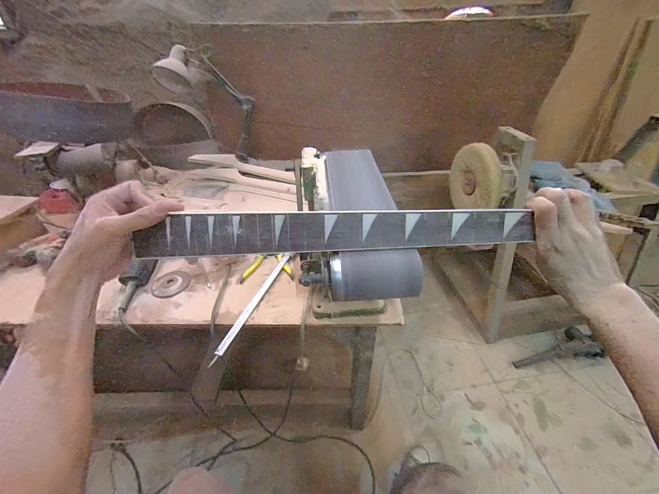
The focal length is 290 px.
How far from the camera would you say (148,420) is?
41.70 inches

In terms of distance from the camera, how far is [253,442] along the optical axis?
1013 mm

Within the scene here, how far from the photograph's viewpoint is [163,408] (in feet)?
3.58

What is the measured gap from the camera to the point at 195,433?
107.4 centimetres

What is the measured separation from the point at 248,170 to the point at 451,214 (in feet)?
3.22

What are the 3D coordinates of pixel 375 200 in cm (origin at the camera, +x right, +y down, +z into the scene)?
(7.4, -7.6, 46.9)

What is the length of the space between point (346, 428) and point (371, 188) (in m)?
0.93

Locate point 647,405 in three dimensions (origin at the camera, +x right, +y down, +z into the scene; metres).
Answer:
(0.301, 0.150, 0.273)

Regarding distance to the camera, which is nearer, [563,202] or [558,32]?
[563,202]

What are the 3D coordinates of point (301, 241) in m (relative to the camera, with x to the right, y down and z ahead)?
(-0.035, -0.006, 0.364)

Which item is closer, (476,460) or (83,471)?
(83,471)

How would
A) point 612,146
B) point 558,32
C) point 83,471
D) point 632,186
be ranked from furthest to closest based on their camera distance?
point 612,146, point 632,186, point 558,32, point 83,471

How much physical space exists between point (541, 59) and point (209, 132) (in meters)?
1.29

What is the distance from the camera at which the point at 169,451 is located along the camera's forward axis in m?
1.03

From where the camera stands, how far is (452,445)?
1.04 m

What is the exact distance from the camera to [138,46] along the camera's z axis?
1125mm

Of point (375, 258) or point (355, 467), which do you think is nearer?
point (375, 258)

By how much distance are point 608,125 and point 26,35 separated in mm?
2436

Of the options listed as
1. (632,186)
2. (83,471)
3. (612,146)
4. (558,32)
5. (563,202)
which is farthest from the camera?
(612,146)

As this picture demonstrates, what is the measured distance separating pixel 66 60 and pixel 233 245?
4.531 ft

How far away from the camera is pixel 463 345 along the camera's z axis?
4.349ft

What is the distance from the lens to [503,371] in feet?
3.98

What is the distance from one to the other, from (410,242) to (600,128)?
5.437 feet
